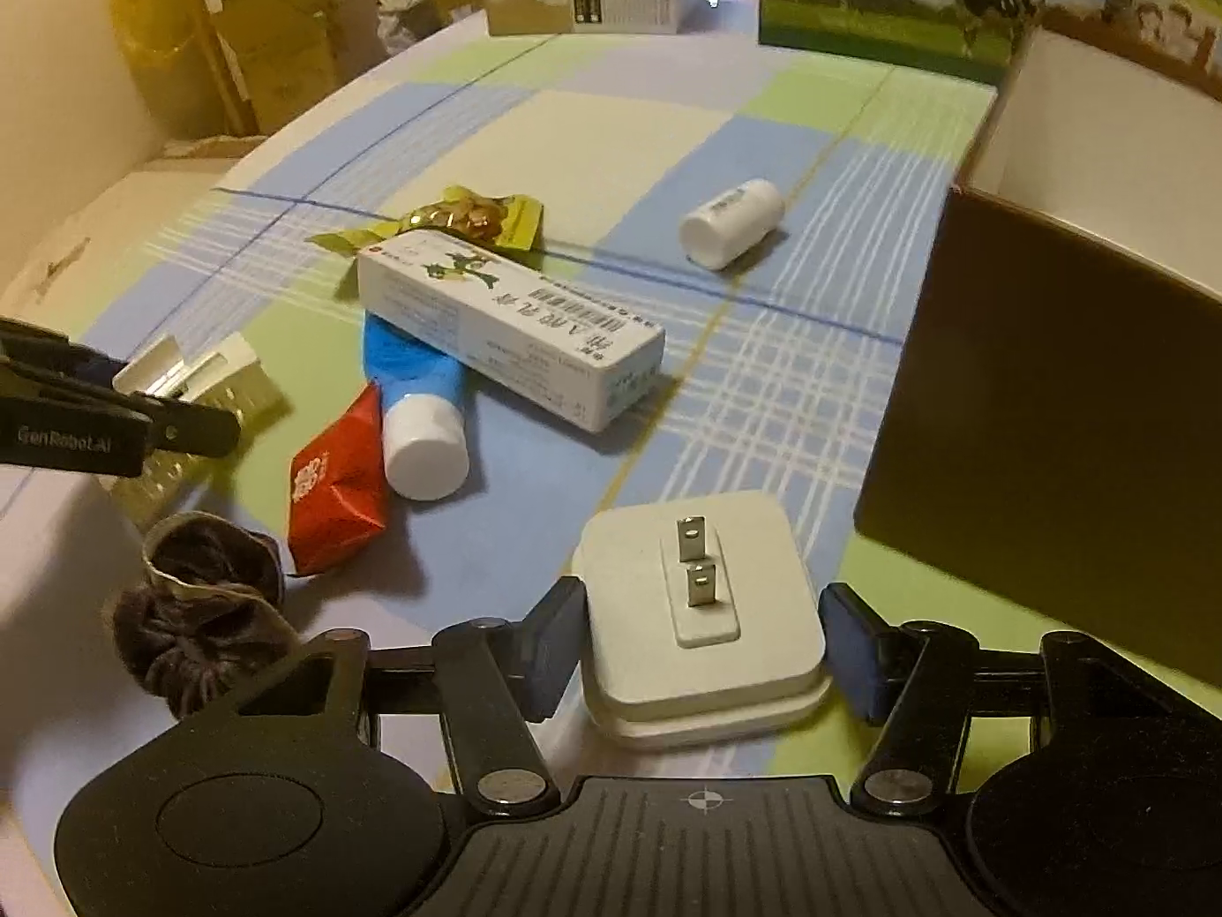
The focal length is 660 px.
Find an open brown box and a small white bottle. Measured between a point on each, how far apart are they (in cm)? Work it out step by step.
Open brown box: at (1101, 446), depth: about 12.9 cm
Small white bottle: at (733, 221), depth: about 27.0 cm
Difference in the image plane: about 12.1 cm
Depth difference = 27.0 - 12.9 = 14.1 cm
Straight-line distance = sqrt(difference in the image plane^2 + depth difference^2) = sqrt(12.1^2 + 14.1^2) = 18.6 cm
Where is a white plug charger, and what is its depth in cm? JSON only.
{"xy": [699, 611], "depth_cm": 13.2}
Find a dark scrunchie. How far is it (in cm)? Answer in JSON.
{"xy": [205, 621], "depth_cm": 13.5}
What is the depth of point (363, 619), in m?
0.179
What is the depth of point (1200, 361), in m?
0.101
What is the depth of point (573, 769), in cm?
15.5
